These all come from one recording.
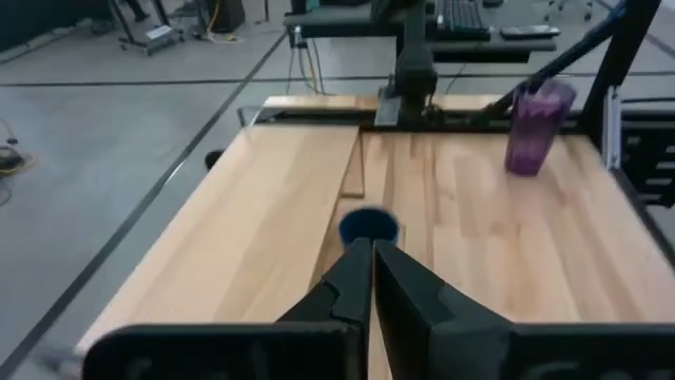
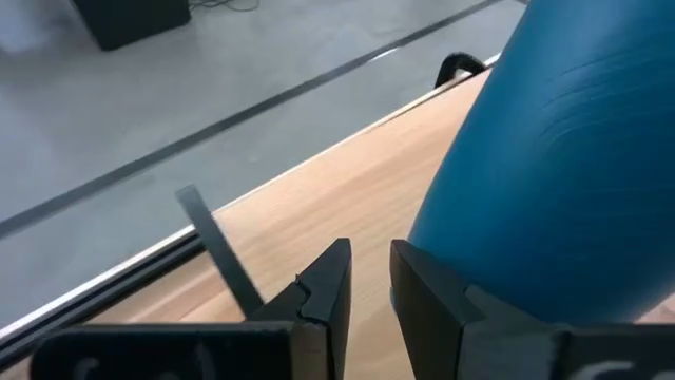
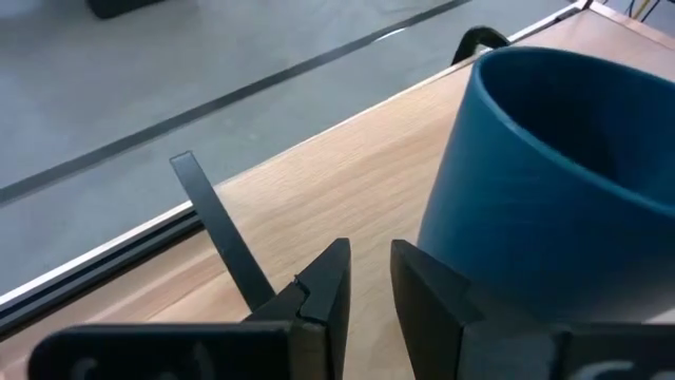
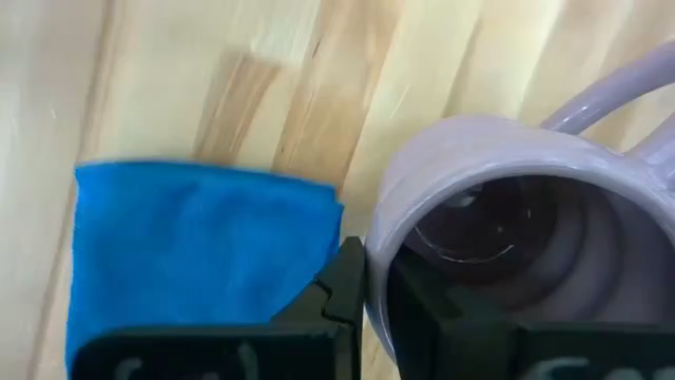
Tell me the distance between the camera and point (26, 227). approximately 18.1 cm
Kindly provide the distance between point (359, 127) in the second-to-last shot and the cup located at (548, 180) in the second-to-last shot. approximately 16.9 cm
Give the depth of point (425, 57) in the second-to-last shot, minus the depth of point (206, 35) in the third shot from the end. -28.3 cm
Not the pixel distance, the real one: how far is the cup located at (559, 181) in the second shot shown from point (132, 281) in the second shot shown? approximately 36.3 cm
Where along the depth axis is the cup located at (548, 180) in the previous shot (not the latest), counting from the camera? approximately 6.2 cm
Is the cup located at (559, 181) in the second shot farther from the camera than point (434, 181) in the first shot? no
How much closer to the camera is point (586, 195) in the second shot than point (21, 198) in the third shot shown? 118.2 cm
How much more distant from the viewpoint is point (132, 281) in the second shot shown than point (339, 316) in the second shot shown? approximately 25.7 cm
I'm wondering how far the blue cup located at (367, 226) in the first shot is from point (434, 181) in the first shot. approximately 24.2 cm
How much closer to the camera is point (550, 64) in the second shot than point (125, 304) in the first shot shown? 25.7 cm
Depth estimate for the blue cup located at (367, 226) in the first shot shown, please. approximately 44.9 cm
